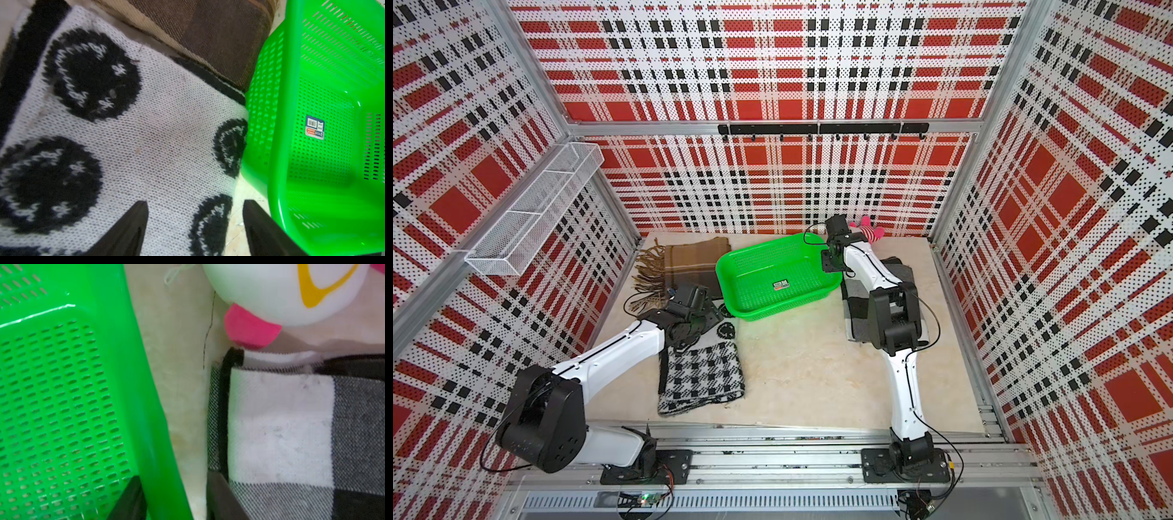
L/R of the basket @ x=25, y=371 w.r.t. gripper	left
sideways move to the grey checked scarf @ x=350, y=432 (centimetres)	13.3 to the right
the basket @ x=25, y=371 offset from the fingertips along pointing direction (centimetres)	9.3
